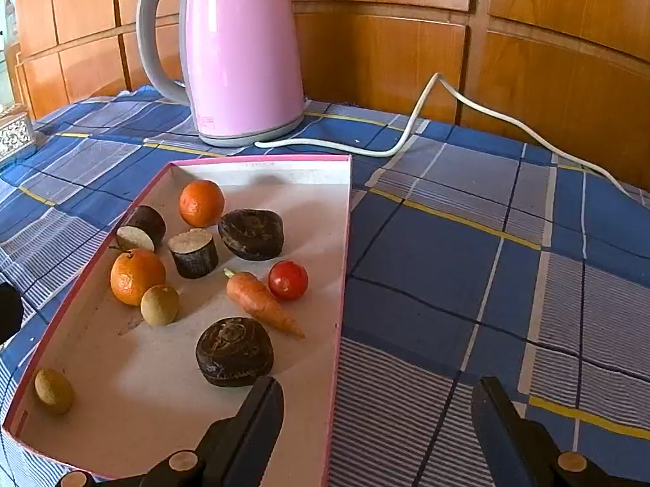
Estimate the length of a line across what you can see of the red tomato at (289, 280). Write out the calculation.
Actual span ~ 2.5 cm
Opposite edges: (268, 280), (308, 280)
Span in pixels = 308 - 268 = 40 px
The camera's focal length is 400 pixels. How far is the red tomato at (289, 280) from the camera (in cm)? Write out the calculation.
Distance = focal length * actual span / span in pixels = 400 * 2.5 / 40 = 25.0 cm
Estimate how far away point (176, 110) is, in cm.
54.9
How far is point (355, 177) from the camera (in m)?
0.368
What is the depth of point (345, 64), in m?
0.511
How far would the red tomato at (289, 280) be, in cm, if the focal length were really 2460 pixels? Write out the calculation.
Distance = focal length * actual span / span in pixels = 2460 * 2.5 / 40 = 153.8 cm
